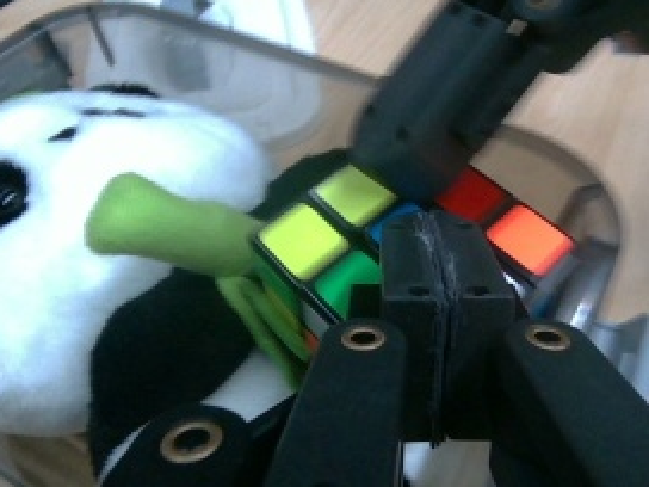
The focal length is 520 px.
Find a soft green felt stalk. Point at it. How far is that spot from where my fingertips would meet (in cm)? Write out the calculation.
Where the fingertips would meet: pixel (421, 273), depth: about 11.4 cm
Soft green felt stalk: pixel (156, 225), depth: about 11.9 cm
Forward = object depth - fingertip depth = 11.9 - 11.4 = 0.5 cm
Right of the fingertips: about -6.0 cm
Down from the fingertips: about -1.1 cm
Distance = sqrt(forward^2 + right^2 + down^2) = sqrt(0.5^2 + (-6.0)^2 + (-1.1)^2) = 6.1 cm
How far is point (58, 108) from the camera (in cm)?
17.8
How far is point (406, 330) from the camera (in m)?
0.079
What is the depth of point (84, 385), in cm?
15.0
